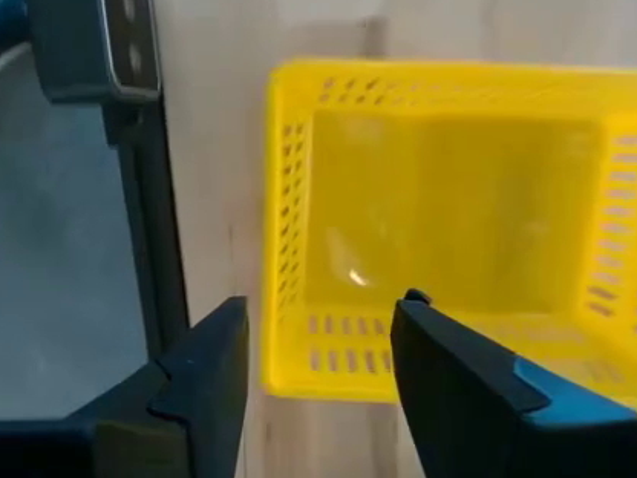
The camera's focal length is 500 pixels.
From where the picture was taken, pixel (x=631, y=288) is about 20.7 centimeters away.
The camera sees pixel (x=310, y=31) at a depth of 19.6 centimeters.
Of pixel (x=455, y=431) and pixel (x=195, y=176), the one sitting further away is pixel (x=195, y=176).
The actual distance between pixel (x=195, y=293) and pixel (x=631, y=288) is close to 17.9 centimeters.
